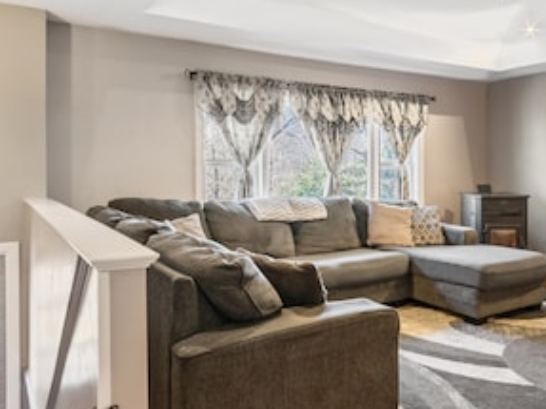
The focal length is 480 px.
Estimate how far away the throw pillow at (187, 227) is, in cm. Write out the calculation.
Edges: (167, 222), (203, 222)
True span: about 28.5 cm
Apparent span = 203 - 167 = 36 px
Depth = focal length * true span / apparent span = 480 * 28.5 / 36 = 380.0 cm
